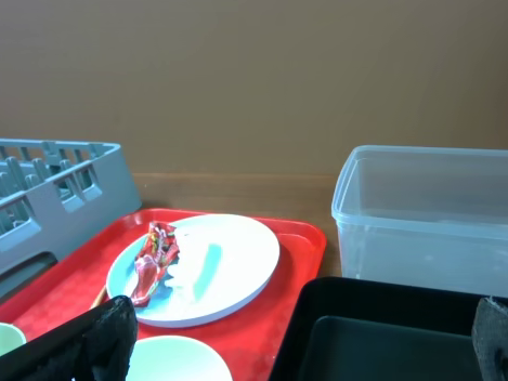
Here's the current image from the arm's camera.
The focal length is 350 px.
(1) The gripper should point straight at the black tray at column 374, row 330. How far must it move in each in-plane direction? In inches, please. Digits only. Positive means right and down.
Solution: +2.4, +7.0
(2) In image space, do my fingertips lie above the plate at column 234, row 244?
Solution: no
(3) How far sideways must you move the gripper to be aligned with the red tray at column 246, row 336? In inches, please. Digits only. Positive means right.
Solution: -2.1
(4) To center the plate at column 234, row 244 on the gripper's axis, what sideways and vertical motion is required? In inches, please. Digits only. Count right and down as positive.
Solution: -3.5, +6.9
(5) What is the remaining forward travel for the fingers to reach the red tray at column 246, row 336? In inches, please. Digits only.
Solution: 6.3
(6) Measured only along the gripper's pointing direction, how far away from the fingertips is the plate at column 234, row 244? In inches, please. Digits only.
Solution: 11.5
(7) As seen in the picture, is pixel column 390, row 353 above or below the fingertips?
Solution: below
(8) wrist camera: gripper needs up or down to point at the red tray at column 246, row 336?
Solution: down
